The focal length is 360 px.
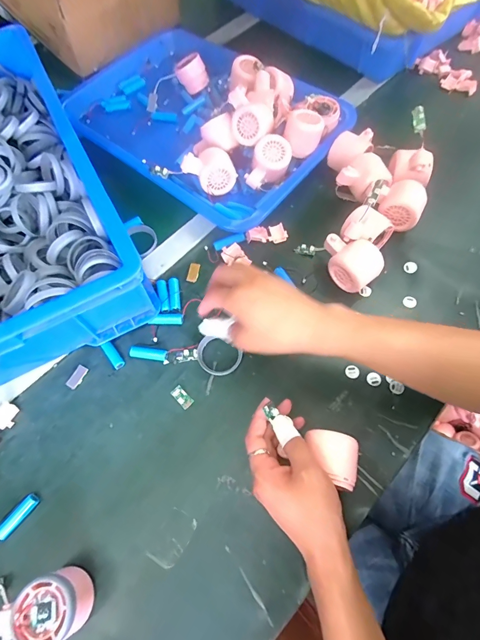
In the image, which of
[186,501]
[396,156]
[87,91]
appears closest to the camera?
[186,501]

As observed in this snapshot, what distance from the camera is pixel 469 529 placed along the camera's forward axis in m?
0.423

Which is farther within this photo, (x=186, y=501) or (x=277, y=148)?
(x=277, y=148)

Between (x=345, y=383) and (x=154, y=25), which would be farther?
(x=154, y=25)

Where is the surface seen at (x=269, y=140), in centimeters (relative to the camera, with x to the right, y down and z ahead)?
(4.5, -27.0, 54.0)

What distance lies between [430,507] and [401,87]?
688mm

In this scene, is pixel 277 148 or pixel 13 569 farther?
pixel 277 148

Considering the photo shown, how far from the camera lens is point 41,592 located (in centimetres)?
33.4

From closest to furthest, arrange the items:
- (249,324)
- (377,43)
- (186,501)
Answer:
(249,324)
(186,501)
(377,43)

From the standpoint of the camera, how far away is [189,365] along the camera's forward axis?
0.470 m

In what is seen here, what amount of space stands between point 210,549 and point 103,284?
1.019ft

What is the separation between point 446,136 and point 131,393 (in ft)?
2.302

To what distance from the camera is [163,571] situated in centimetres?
37.4

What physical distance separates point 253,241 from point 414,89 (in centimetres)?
43.2

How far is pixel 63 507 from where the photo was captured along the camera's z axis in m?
0.411

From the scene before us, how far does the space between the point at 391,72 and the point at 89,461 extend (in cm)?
77.9

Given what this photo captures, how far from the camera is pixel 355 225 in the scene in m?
0.471

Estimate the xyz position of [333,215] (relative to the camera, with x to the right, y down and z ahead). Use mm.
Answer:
(139, -156, 533)

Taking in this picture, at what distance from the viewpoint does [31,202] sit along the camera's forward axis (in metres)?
0.502

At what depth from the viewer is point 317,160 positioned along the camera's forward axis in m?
0.572

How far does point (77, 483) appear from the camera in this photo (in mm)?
422

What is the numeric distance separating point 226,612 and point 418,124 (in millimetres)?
627

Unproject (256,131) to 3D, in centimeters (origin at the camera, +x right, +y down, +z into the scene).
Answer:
(2.5, -28.5, 54.0)
